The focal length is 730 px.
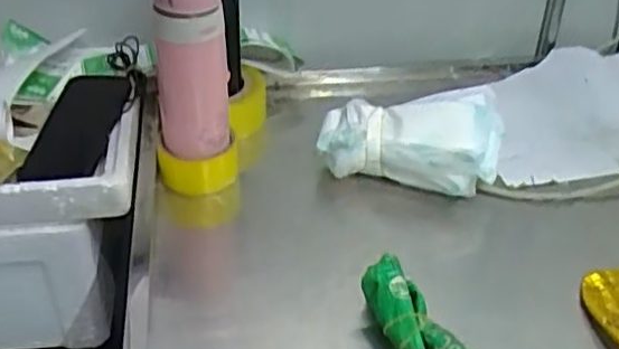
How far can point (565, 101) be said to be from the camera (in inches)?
36.35

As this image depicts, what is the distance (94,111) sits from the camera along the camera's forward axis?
31.37 inches

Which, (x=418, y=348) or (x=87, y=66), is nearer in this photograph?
(x=418, y=348)

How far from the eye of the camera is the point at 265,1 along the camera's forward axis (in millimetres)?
1009

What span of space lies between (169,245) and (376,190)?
0.793 feet

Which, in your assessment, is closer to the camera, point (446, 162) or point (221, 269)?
point (446, 162)

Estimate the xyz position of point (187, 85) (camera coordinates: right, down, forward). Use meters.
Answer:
(-0.132, -0.096, 0.795)

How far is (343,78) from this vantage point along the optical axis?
0.932 m

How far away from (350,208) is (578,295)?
0.863 feet

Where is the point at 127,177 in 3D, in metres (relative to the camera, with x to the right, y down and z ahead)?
(-0.187, 0.003, 0.746)

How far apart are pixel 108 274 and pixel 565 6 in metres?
0.690

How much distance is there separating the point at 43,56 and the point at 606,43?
29.25 inches

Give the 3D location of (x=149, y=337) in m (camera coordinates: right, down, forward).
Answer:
(-0.207, 0.211, 0.935)

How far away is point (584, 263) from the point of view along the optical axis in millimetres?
698

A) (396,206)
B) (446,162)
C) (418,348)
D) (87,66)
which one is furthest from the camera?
(87,66)

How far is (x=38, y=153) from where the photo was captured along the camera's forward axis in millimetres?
781

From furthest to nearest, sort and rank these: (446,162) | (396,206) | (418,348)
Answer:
1. (396,206)
2. (446,162)
3. (418,348)

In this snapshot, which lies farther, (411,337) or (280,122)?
(280,122)

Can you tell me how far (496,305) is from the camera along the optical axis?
0.735m

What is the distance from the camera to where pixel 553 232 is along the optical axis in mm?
730

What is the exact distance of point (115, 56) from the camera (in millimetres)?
895

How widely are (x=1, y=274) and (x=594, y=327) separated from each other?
0.582 m

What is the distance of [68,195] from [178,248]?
160 millimetres
